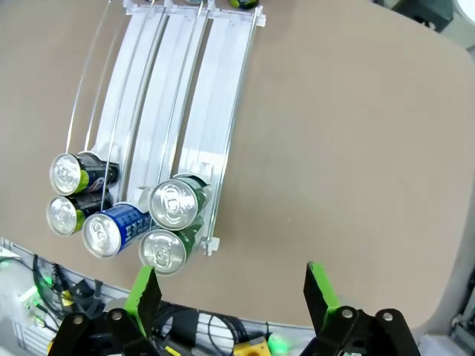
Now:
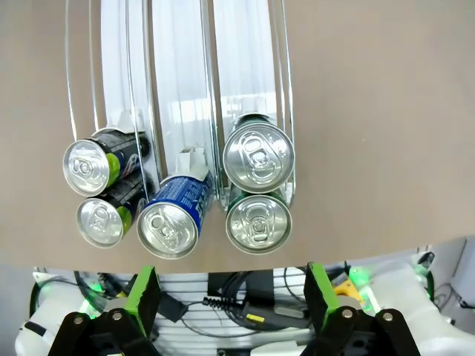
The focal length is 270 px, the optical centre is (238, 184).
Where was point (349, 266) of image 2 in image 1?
[270, 333]
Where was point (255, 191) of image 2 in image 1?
[164, 227]
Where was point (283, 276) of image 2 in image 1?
[207, 324]
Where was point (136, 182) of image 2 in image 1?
[99, 198]
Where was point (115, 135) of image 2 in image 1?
[94, 159]
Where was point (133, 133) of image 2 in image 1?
[105, 162]
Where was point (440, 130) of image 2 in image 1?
[370, 227]
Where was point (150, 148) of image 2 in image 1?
[118, 178]
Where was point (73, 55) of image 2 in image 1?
[87, 85]
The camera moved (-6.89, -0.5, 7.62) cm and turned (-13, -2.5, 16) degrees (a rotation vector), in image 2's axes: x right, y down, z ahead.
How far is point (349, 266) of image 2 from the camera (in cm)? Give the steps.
Same point in image 1: (270, 333)
Lens distortion: too large to triangulate
Depth by eye ≈ 54.6 cm
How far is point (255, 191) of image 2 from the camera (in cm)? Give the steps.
Same point in image 1: (164, 227)
Lens distortion: small
With the camera's turn undone = (164, 227) rotated by (13, 2.5, -16) degrees = (183, 183)
Shift in x = 183 - 255 = -72 px
Pixels from centre = 183 - 238 = -55 px
Depth = (focal length · move right - pixels from centre · move ahead) / shift = (270 · (-6.89) - (-55) · 7.62) / (-72) = (-1860.3 - (-419.1)) / (-72) = -1441.2 / (-72) = 20.0 cm
